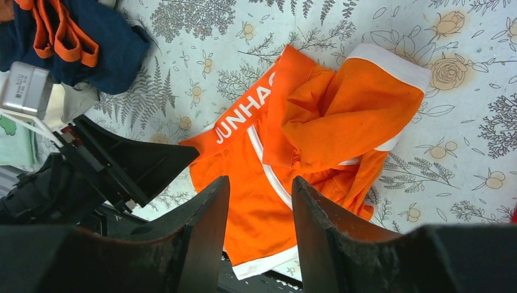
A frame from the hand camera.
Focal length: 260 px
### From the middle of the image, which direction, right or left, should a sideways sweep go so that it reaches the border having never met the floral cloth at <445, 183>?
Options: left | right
left

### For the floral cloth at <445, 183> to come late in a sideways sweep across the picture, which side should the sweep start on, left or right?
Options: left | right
left

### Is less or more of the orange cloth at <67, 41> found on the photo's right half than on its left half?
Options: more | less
less

